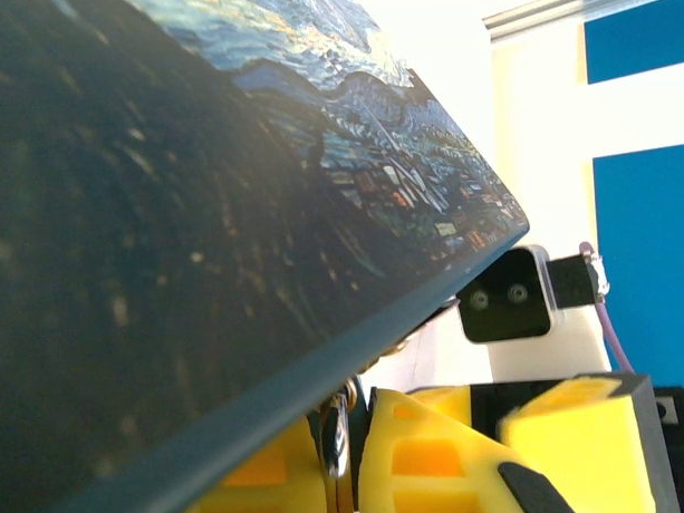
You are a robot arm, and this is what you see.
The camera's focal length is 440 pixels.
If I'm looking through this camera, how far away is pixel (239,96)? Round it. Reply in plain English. Pixel (239,96) lies at roughly 0.07 metres from the camera.
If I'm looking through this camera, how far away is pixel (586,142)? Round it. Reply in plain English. Pixel (586,142) lies at roughly 0.64 metres from the camera.
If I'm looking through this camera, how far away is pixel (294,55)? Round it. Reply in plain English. Pixel (294,55) lies at roughly 0.09 metres from the camera.
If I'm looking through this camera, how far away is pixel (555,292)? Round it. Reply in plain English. Pixel (555,292) lies at roughly 0.20 metres from the camera.
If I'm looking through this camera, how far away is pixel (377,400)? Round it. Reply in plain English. Pixel (377,400) lies at roughly 0.09 metres from the camera.
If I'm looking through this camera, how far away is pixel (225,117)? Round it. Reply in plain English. Pixel (225,117) lies at roughly 0.06 metres from the camera.
